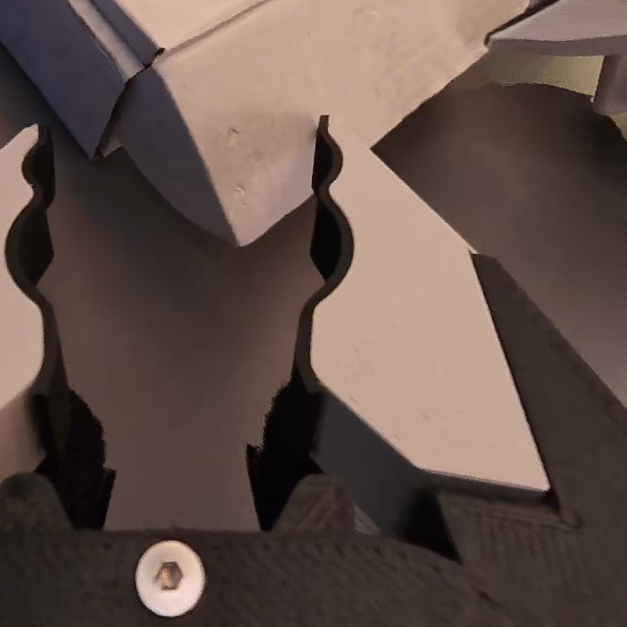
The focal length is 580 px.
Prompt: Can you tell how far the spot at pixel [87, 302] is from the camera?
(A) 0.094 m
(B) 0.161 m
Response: (B)

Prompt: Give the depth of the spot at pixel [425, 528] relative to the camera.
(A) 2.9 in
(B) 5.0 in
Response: (A)

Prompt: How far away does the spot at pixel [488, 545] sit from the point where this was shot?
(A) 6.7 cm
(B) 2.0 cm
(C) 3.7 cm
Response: (A)

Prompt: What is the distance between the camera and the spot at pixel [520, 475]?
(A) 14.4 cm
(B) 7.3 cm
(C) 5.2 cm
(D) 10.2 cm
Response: (B)

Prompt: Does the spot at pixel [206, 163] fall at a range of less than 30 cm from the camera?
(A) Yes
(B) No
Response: (A)

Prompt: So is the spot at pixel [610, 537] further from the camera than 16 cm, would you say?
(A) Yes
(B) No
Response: (B)

